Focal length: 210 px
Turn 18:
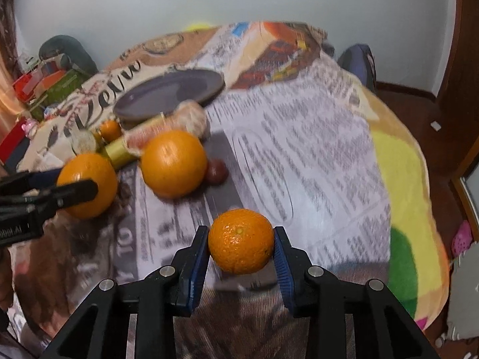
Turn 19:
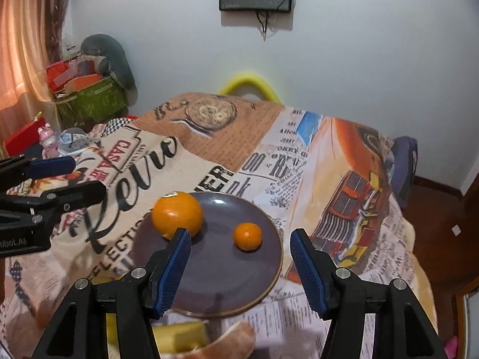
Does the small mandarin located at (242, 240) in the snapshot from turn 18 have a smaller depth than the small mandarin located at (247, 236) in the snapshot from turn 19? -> yes
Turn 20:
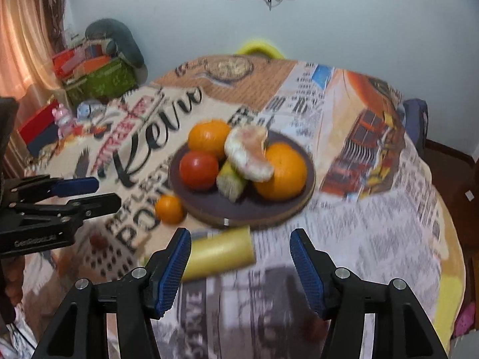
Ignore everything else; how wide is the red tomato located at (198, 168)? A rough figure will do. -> approximately 0.05 m
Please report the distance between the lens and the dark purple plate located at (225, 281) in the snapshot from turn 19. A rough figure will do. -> approximately 0.23 m
